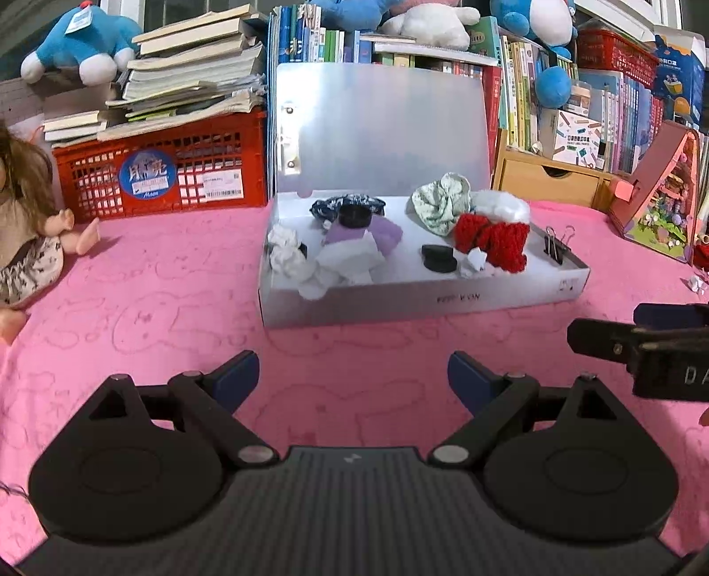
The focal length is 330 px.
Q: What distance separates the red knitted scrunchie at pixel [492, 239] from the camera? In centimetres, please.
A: 30.3 centimetres.
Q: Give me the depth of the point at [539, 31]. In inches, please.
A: 16.3 inches.
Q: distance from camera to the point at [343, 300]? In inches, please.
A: 9.0 inches.
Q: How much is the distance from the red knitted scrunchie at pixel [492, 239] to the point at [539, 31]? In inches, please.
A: 19.1 inches.
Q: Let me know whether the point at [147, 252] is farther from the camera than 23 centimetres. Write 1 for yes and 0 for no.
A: 1
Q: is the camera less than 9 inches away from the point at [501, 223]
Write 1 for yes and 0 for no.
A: 0
